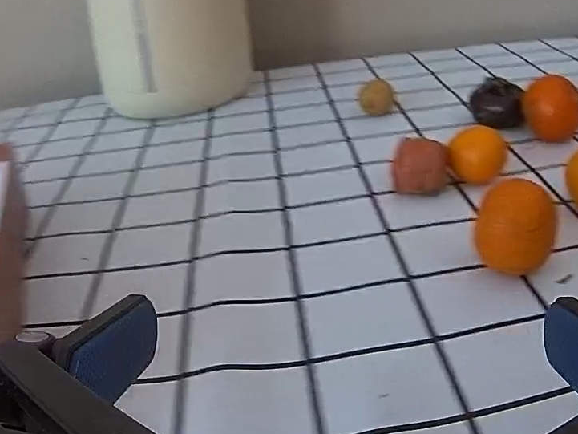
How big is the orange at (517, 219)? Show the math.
Real size ≈ 4.0 cm
Edge pixels: (503, 272), (528, 180)
Size in pixels = √((528 − 503)² + (272 − 180)²) = 95 px
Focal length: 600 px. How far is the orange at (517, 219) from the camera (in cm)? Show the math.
Distance from the camera = focal length × real size / size in pixels = 600 × 4.0 / 95 = 25.3 cm
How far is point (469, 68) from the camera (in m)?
0.539
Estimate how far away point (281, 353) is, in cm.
21.8
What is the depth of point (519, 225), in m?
0.234
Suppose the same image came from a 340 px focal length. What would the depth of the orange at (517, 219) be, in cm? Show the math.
Distance from the camera = focal length × real size / size in pixels = 340 × 4.0 / 95 = 14.3 cm
